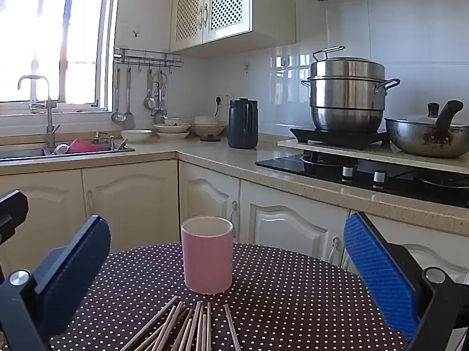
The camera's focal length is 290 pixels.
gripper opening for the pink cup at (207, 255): 0.076 meters
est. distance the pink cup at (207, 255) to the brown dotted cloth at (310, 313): 0.178 meters
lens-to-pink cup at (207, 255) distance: 0.396 meters
